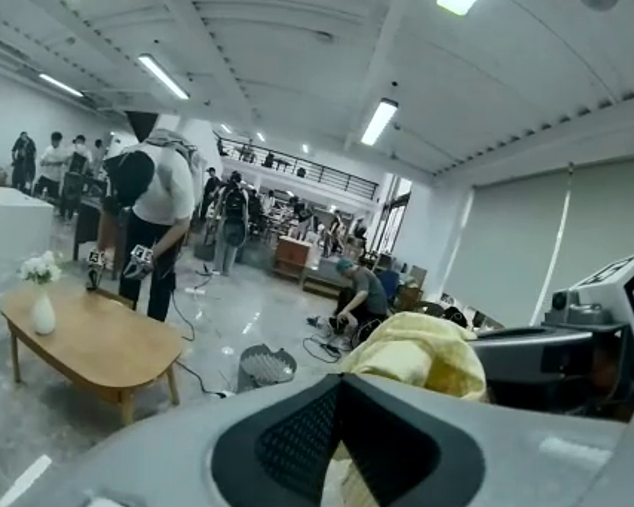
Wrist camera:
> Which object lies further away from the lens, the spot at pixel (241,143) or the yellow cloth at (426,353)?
The spot at pixel (241,143)
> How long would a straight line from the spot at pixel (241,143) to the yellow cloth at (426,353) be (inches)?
About 227.2 inches
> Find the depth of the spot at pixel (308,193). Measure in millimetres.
About 4855 millimetres
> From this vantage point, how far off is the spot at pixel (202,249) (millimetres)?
About 3927 millimetres
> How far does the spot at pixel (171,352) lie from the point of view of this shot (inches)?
About 32.6 inches
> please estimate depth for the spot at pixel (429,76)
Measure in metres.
About 1.767 metres
